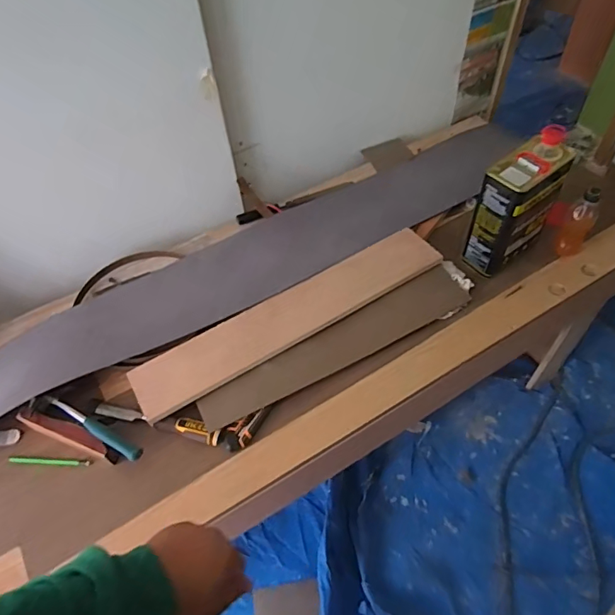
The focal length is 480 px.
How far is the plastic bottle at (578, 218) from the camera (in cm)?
101.0
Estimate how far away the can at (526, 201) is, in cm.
96.7
